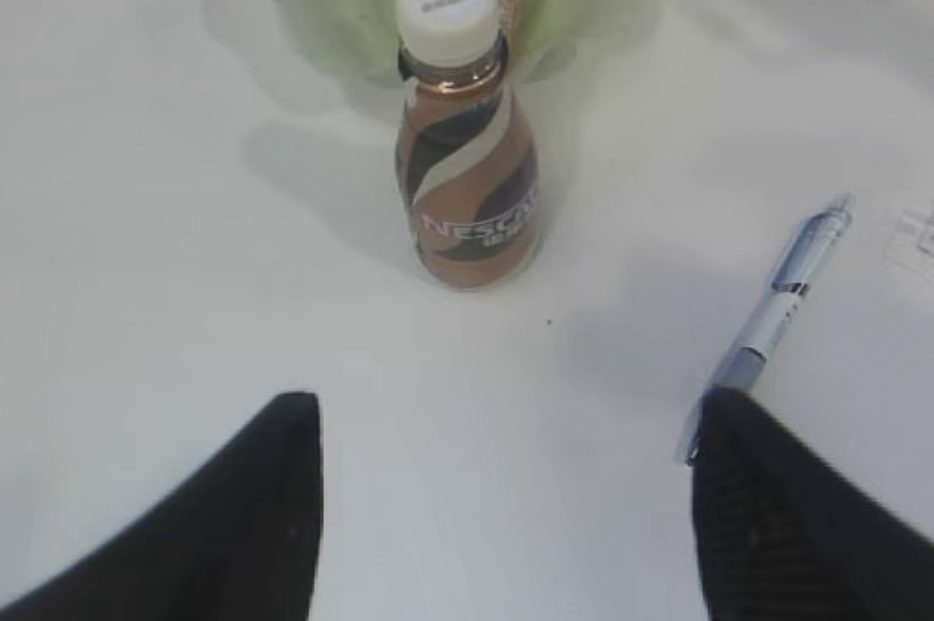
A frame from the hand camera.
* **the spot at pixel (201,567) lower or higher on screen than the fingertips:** lower
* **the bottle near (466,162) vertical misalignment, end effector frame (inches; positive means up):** -1
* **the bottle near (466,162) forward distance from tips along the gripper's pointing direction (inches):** 8
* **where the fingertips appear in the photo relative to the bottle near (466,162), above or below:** below
